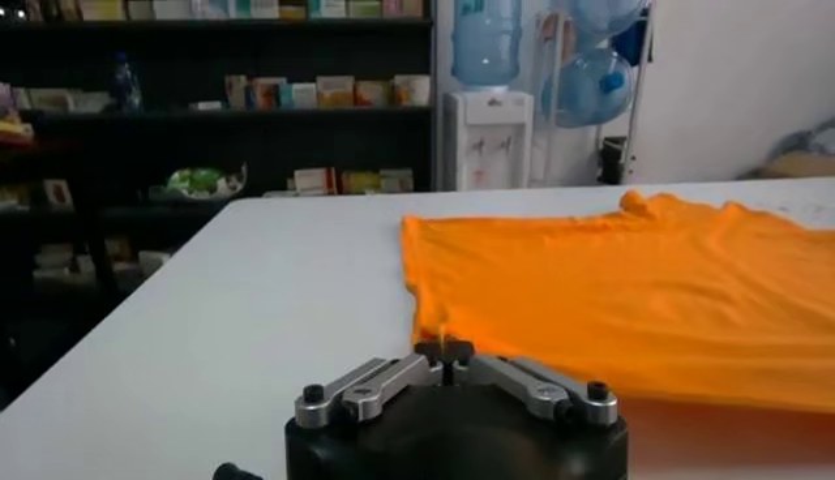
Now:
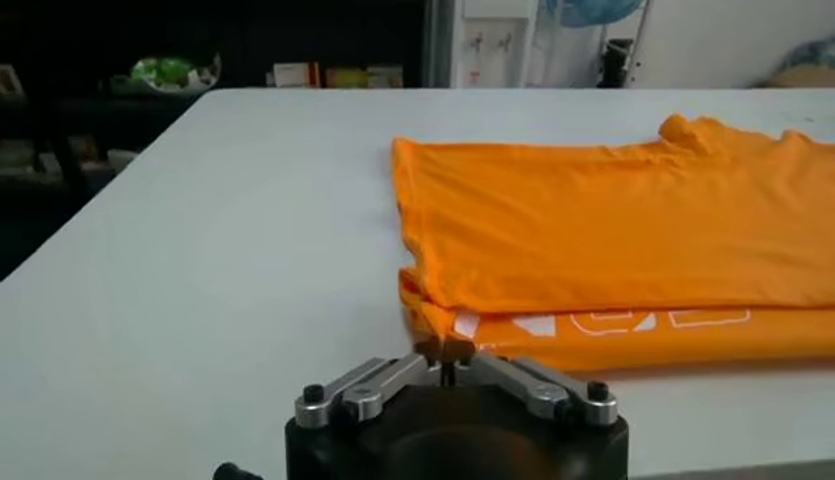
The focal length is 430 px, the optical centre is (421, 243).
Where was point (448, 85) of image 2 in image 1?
[454, 183]
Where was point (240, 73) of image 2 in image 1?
[261, 182]
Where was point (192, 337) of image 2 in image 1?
[196, 430]
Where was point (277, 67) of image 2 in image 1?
[297, 173]
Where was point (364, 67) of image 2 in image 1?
[377, 170]
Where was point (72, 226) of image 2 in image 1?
[101, 328]
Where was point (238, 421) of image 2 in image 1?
out of view
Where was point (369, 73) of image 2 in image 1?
[382, 176]
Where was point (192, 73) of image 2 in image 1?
[221, 181]
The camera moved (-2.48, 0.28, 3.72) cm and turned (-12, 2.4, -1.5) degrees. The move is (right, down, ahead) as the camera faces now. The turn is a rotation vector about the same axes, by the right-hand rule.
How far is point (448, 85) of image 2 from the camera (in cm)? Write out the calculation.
In image 1: (454, 183)
Lens distortion: small
Without the rotation = (454, 183) rotated by (12, -2.4, 1.5) degrees = (440, 88)
Parallax in x = 440 − 448 = -8 px, too small to triangulate
Depth ≈ 160.6 cm
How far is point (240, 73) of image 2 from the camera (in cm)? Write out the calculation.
In image 1: (261, 182)
Lens distortion: small
Without the rotation = (261, 182) rotated by (12, -2.4, 1.5) degrees = (233, 79)
Parallax in x = 233 − 240 = -7 px, too small to triangulate
Depth ≈ 178.9 cm
